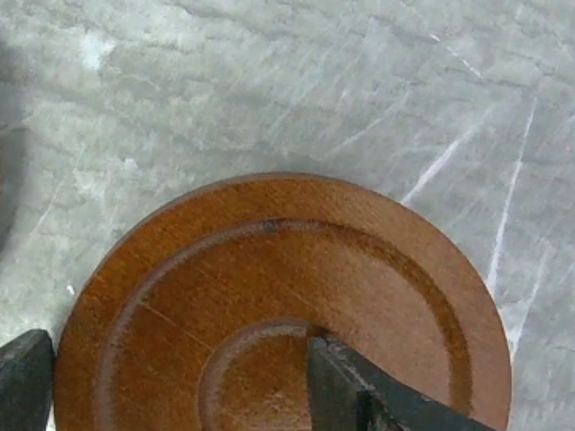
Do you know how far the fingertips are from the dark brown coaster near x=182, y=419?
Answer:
0.021 m
